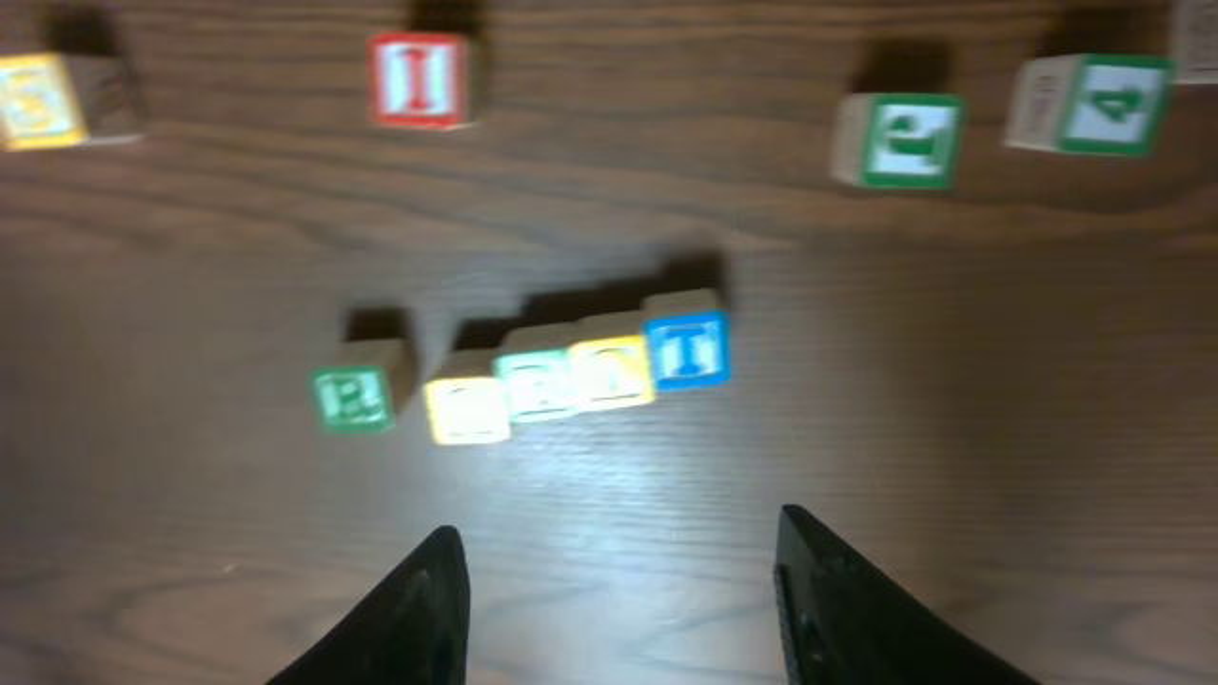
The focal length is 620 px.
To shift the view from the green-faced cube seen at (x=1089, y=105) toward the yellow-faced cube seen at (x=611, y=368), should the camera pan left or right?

Left

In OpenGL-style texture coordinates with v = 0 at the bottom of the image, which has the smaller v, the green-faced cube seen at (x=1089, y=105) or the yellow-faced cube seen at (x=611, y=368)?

The yellow-faced cube

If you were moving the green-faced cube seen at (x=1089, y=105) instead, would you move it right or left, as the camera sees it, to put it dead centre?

Left

